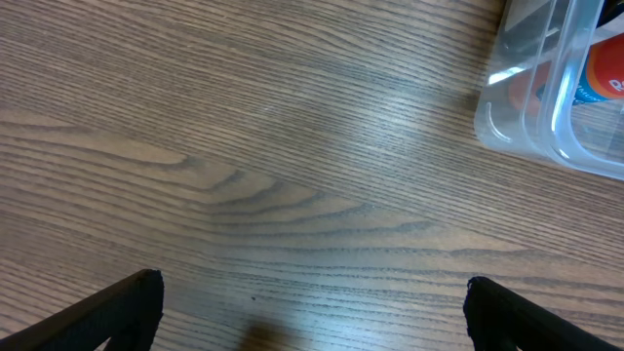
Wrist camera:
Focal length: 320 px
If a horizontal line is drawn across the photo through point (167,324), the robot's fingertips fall above it.
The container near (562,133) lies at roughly 11.9 cm from the camera.
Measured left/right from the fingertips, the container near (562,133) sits 9.5 cm right.
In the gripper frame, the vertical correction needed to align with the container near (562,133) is 3.5 cm up.
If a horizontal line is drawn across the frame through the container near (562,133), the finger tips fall below it.
